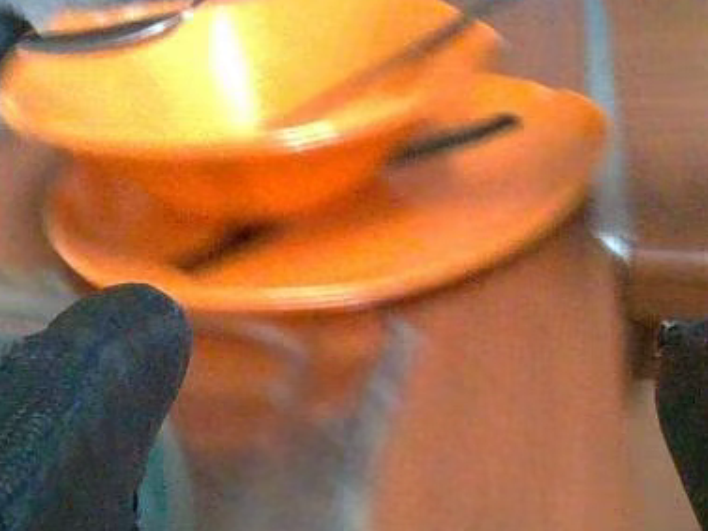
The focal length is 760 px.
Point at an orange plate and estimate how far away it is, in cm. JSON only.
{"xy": [442, 216], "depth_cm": 28.7}
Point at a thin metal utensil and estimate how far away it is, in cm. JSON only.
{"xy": [128, 32], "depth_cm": 33.4}
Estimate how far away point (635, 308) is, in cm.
29.2
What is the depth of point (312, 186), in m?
0.262
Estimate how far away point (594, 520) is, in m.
0.183
